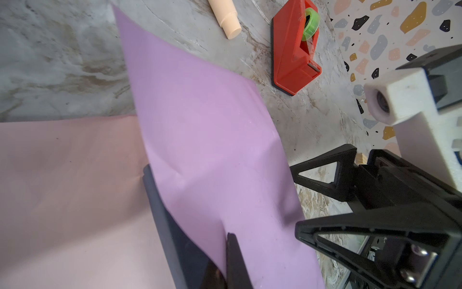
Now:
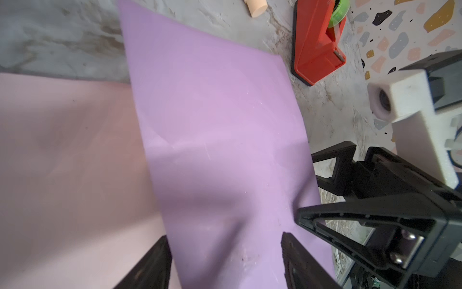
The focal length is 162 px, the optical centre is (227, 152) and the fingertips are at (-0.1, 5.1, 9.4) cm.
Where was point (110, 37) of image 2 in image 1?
[91, 76]
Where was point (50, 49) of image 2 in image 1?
[35, 94]
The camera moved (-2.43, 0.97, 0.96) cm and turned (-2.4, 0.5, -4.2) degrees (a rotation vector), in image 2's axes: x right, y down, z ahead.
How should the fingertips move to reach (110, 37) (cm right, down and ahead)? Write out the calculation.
In image 1: (91, 76)
Lens distortion: small, but non-square pixels can throw off triangulation
Depth ≈ 14.3 cm
Right of the camera ≈ -10.3 cm
Down from the camera ≈ -9.5 cm
Offset = (right, down, depth) - fingertips = (-10.3, -9.5, 14.3) - (-0.1, 5.1, 9.4) = (-10.2, -14.6, 4.9) cm
Would closing now pinch that exact spot? no
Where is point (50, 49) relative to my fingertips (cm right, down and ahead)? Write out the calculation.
In image 1: (35, 94)
Lens distortion: small, but non-square pixels can throw off triangulation
Depth ≈ 12.1 cm
Right of the camera ≈ -13.2 cm
Down from the camera ≈ -7.2 cm
Offset = (right, down, depth) - fingertips = (-13.2, -7.2, 12.1) - (-0.1, 5.1, 9.4) = (-13.1, -12.3, 2.7) cm
Would closing now pinch that exact spot? no
